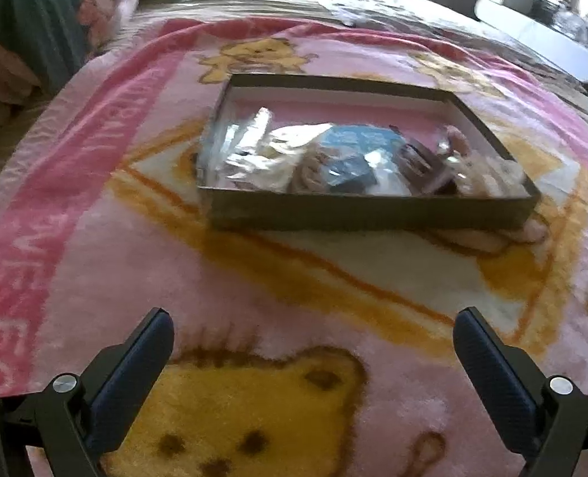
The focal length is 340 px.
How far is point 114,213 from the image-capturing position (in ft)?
0.871

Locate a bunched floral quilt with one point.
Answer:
(4, 2)

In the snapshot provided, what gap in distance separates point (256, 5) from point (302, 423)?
109.8cm

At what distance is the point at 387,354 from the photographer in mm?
190

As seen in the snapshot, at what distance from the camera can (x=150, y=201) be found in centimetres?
27.8

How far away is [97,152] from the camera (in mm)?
328

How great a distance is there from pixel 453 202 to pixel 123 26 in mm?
842

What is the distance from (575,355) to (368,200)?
0.206 meters

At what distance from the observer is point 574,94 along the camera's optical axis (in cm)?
67.6

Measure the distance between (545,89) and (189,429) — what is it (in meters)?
0.919

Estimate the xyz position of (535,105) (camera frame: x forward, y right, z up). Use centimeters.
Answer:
(51.9, 47.3, 25.6)

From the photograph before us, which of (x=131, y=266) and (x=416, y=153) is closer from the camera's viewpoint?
(x=131, y=266)

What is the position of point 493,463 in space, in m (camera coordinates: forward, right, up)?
(0.141, 0.111, -0.132)

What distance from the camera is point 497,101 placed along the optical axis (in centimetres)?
49.6

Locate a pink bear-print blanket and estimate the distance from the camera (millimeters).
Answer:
(255,309), 211 millimeters

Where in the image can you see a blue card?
[360,141]

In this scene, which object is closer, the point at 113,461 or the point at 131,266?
the point at 113,461

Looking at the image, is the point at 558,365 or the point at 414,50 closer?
the point at 558,365

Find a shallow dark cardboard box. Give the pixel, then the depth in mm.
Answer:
(368, 211), 249 mm

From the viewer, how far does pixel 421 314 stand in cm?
21.3

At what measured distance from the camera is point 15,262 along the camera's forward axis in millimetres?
219
